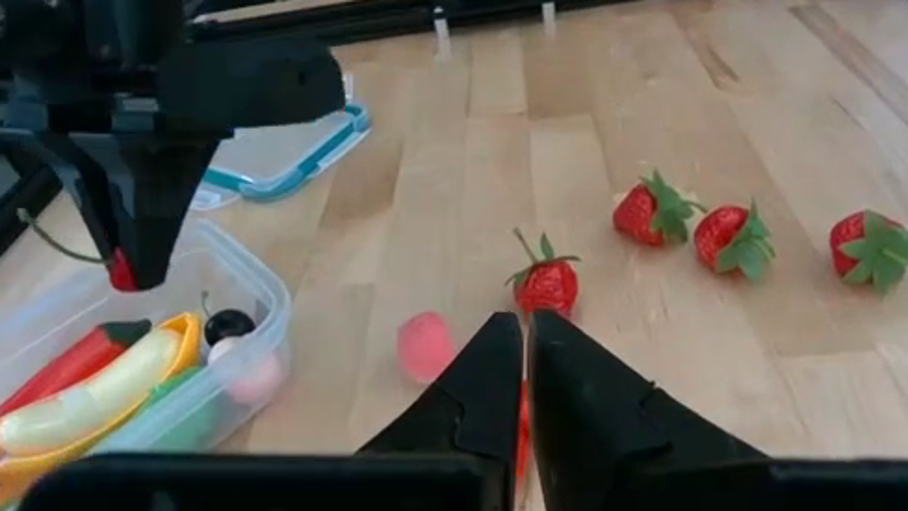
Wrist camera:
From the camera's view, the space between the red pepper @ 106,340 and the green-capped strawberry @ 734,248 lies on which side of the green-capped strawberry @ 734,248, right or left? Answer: left
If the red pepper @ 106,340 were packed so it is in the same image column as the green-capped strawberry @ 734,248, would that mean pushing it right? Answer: yes
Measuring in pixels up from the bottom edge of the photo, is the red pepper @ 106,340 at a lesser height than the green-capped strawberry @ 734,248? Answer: yes
